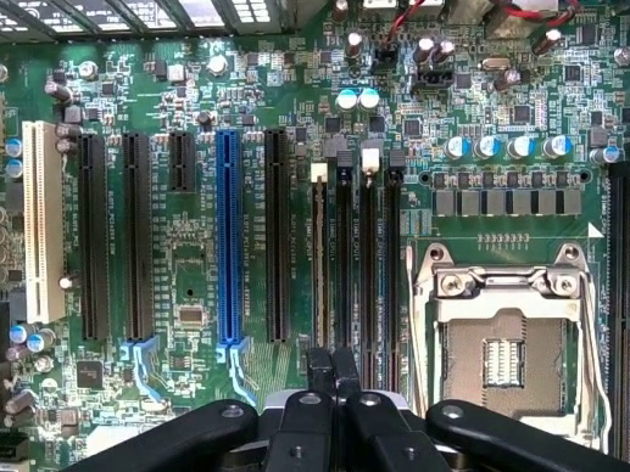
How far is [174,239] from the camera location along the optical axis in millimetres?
209

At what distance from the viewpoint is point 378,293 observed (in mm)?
205

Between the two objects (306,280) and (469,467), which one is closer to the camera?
(469,467)

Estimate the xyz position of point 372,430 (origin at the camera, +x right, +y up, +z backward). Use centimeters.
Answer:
(1.2, -4.0, -10.0)

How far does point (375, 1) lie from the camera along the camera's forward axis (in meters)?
0.187

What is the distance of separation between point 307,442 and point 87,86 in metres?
0.186

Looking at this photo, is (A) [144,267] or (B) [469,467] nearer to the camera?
(B) [469,467]

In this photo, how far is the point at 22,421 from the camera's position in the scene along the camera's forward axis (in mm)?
210

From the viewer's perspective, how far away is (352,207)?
0.673 ft

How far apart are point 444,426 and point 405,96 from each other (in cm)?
14.3

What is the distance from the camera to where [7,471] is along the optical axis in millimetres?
206

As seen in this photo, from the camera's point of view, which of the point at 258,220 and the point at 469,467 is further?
the point at 258,220

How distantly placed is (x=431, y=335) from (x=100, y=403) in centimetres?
15.0

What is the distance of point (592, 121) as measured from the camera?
0.666 ft

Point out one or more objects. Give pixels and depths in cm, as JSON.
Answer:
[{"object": "empty CPU socket", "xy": [506, 343], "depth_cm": 20.6}, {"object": "motherboard", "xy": [195, 76], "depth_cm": 20.5}]

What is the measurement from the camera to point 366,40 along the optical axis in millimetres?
202

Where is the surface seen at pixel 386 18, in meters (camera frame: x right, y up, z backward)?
(0.030, 0.090, -0.198)
